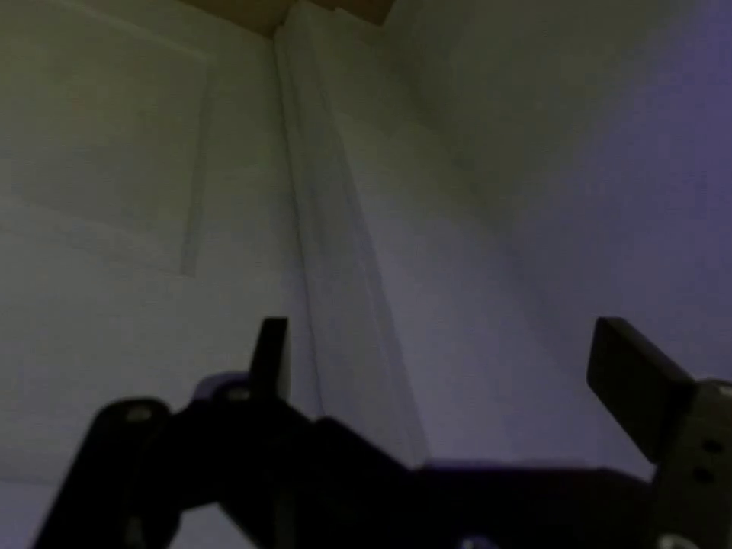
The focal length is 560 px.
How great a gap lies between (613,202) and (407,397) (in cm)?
30.0

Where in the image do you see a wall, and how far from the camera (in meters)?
[603,191], 0.556 meters

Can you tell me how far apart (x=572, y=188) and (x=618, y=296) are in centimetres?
13.5

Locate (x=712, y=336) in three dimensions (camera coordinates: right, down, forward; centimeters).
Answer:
(25.7, 4.7, 43.4)

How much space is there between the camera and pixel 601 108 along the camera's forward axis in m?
0.591

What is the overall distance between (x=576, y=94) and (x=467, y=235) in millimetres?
198

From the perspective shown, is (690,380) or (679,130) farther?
(679,130)

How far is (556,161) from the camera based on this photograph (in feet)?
2.028

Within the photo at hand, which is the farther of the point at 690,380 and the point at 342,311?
the point at 342,311

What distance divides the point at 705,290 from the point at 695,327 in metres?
0.030

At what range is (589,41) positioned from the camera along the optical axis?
0.640 m

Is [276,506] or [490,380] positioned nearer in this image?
[276,506]

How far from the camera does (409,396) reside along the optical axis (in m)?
0.385

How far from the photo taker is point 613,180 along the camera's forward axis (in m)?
0.552

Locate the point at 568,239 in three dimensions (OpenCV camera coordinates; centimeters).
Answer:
(20.1, -3.5, 57.3)

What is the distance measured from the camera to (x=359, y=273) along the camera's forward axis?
0.498 meters

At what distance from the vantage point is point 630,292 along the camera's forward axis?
1.641ft

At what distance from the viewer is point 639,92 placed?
1.833 feet
